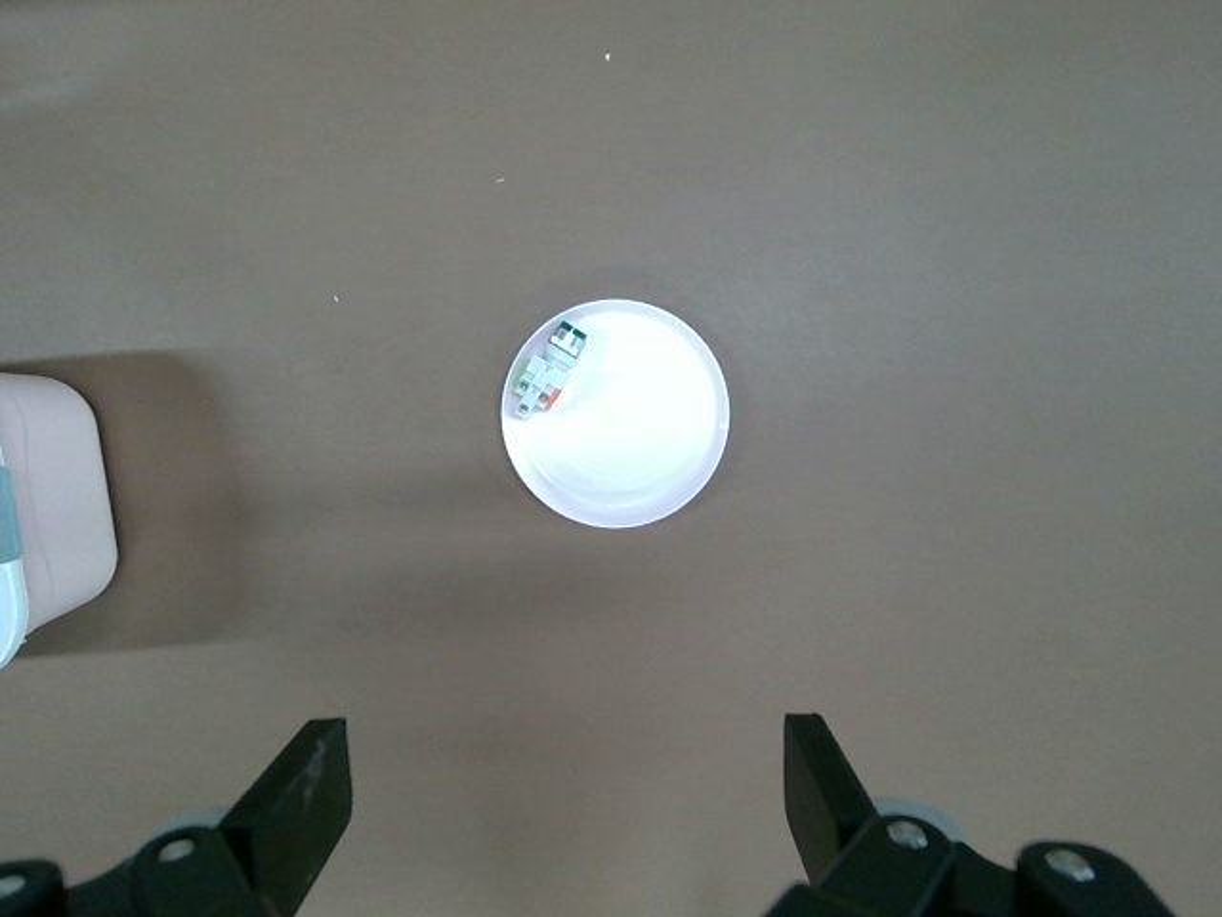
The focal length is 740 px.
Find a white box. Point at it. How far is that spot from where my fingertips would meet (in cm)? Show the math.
Where the fingertips would meet: at (566, 730), depth ≈ 16.4 cm
White box: at (62, 554), depth ≈ 55.9 cm
Ahead = object depth - fingertip depth = 55.9 - 16.4 = 39.5 cm
Right of the fingertips ≈ -41.2 cm
Down from the fingertips ≈ 1.2 cm
Total distance = sqrt(ahead^2 + right^2 + down^2) = sqrt(39.5^2 + (-41.2)^2 + 1.2^2) = 57.1 cm
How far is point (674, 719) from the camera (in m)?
0.64
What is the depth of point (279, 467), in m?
0.63
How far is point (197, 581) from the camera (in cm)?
64.3
